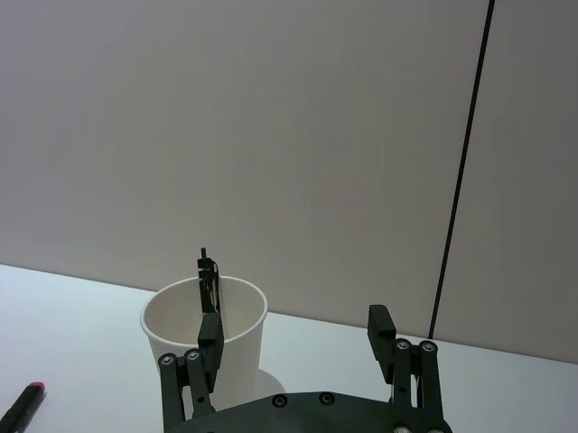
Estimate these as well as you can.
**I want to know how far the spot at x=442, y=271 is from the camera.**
approx. 35.7 centimetres

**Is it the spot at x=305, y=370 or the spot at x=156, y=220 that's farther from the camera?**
the spot at x=156, y=220

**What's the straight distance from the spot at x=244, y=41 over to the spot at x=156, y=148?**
approx. 15.6 centimetres

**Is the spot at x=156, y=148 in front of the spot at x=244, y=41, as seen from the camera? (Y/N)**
N

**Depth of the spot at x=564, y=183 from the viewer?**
approx. 29.7 centimetres

